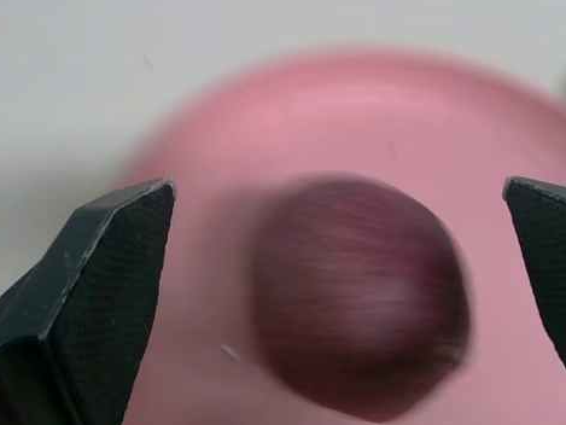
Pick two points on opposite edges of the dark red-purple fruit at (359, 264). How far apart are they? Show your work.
True size ≈ 5.4 cm
Edge pixels: (359, 178), (359, 418)
Apparent size = 418 - 178 = 240 px
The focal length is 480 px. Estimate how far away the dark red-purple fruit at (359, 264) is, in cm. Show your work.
Distance from the camera = focal length × true size / apparent size = 480 × 5.4 / 240 = 10.8 cm
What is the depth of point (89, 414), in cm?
6.4
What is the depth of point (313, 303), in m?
0.103
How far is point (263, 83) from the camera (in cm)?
19.6
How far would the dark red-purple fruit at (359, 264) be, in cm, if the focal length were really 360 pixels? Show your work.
Distance from the camera = focal length × true size / apparent size = 360 × 5.4 / 240 = 8.1 cm
